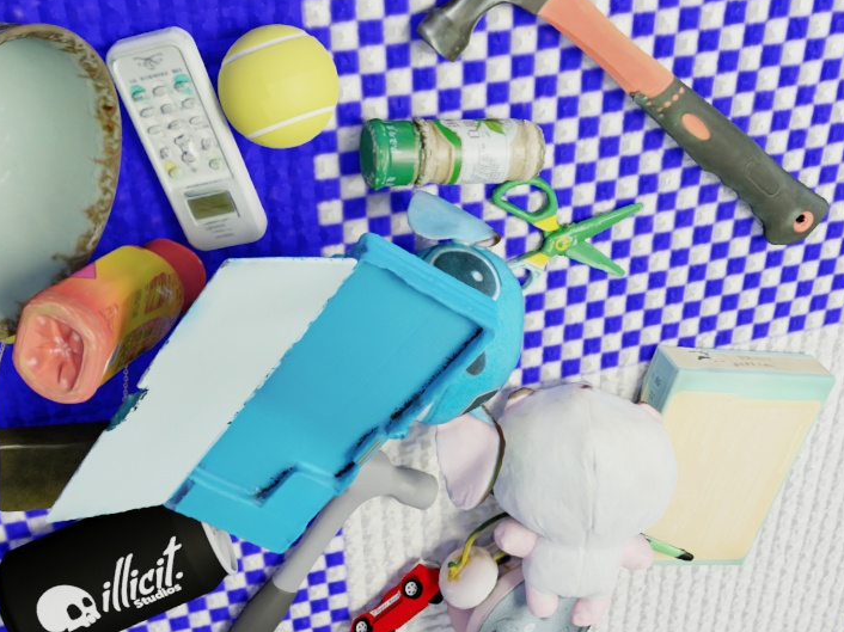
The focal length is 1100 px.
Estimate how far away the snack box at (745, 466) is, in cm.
86.9
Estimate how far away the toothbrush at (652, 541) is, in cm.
84.8
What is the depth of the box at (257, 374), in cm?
62.6
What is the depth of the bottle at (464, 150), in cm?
66.1
